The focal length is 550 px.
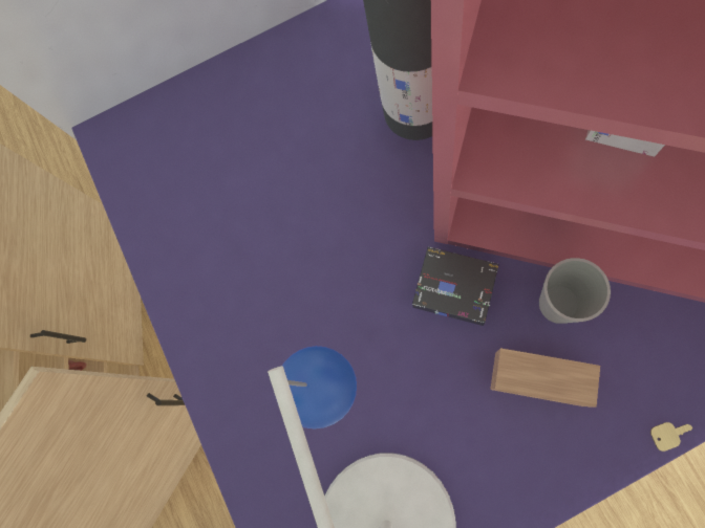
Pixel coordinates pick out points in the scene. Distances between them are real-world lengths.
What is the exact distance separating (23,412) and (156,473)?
0.565m

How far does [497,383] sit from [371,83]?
42.9cm

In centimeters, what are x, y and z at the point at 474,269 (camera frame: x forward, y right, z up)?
(64.1, 14.4, -0.7)

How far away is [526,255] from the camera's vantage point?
0.646m

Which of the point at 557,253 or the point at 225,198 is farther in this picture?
the point at 225,198

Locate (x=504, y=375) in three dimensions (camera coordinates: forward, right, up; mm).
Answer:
(582, 162, -120)

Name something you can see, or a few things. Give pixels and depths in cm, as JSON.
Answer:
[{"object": "cup", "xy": [574, 291], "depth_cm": 63.5}, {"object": "block", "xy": [546, 377], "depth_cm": 57.5}, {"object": "ball", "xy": [321, 387], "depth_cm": 43.0}, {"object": "box", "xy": [455, 286], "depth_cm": 63.9}]

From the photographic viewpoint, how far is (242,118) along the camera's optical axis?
2.509ft

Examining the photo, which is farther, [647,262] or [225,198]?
[225,198]

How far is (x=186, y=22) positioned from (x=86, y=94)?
0.165 meters

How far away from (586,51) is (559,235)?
338 mm

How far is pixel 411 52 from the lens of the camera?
54.1 cm

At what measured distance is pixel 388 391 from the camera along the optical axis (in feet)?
2.128

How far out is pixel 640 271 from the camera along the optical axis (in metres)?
0.622

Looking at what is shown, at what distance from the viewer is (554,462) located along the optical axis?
0.602m

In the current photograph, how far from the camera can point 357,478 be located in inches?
24.30

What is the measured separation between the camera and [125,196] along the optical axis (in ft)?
2.497
